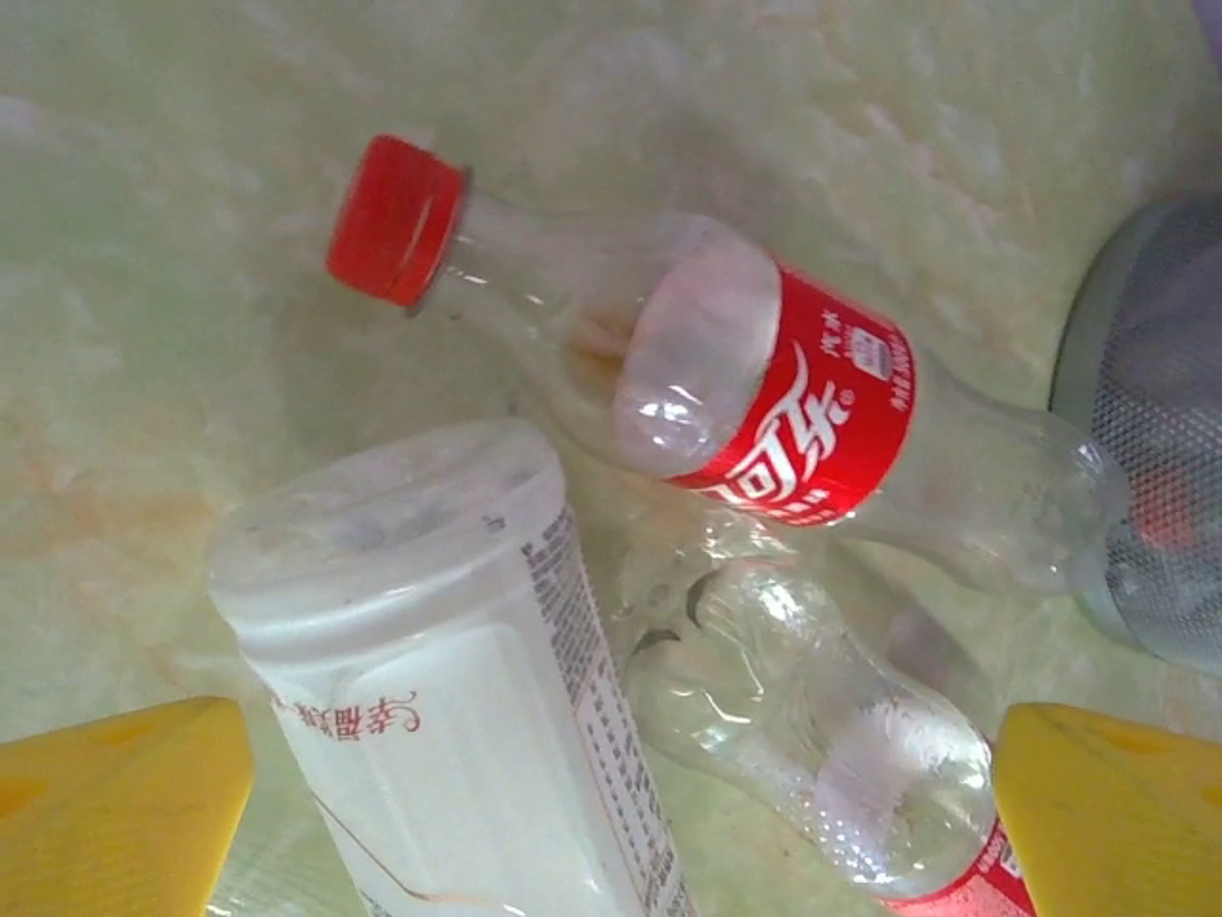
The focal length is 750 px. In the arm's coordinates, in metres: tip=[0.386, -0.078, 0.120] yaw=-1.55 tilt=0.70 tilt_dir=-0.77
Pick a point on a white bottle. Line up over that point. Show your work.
White bottle: at (405, 600)
Spot straight below the gripper: (510, 625)
Gap right in the image ≈ -0.017 m
Gap up in the image ≈ 0.005 m
Image right, in the arm's axes = (cos(yaw), sin(yaw)) = (cos(-1.55), sin(-1.55)) = (0.021, -1.000)
Image up, in the arm's axes = (-sin(yaw), cos(yaw)) = (1.000, 0.021)
Move = gap right · image right + gap up · image up = -0.017 · (0.021, -1.000) + 0.005 · (1.000, 0.021) = (0.005, 0.017) m
Target = tip + move = (0.386, -0.078) + (0.005, 0.017) = (0.391, -0.061) m
Length of the move = √(0.005² + 0.017²) = 0.018 m
Lined up already (within 0.02 m)? 0.018 < 0.02, so yes
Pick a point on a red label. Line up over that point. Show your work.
Red label: at (816, 444)
Spot straight below the gripper: (510, 625)
Gap right in the image ≈ 0.074 m
Gap up in the image ≈ 0.030 m
Image right, in the arm's axes = (cos(yaw), sin(yaw)) = (cos(-1.55), sin(-1.55)) = (0.021, -1.000)
Image up, in the arm's axes = (-sin(yaw), cos(yaw)) = (1.000, 0.021)
Move = gap right · image right + gap up · image up = 0.074 · (0.021, -1.000) + 0.030 · (1.000, 0.021) = (0.032, -0.073) m
Target = tip + move = (0.386, -0.078) + (0.032, -0.073) = (0.418, -0.151) m
Length of the move = √(0.032² + (-0.073)²) = 0.080 m
Lined up already (within 0.02 m)? 0.080 ≥ 0.02, so no
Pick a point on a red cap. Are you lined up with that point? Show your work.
Red cap: at (396, 220)
Spot straight below the gripper: (510, 625)
Gap right in the image ≈ -0.015 m
Gap up in the image ≈ 0.070 m
Image right, in the arm's axes = (cos(yaw), sin(yaw)) = (cos(-1.55), sin(-1.55)) = (0.021, -1.000)
Image up, in the arm's axes = (-sin(yaw), cos(yaw)) = (1.000, 0.021)
Move = gap right · image right + gap up · image up = -0.015 · (0.021, -1.000) + 0.070 · (1.000, 0.021) = (0.070, 0.016) m
Target = tip + move = (0.386, -0.078) + (0.070, 0.016) = (0.456, -0.062) m
Length of the move = √(0.070² + 0.016²) = 0.072 m
Lined up (within 0.02 m)? 0.072 ≥ 0.02, so no
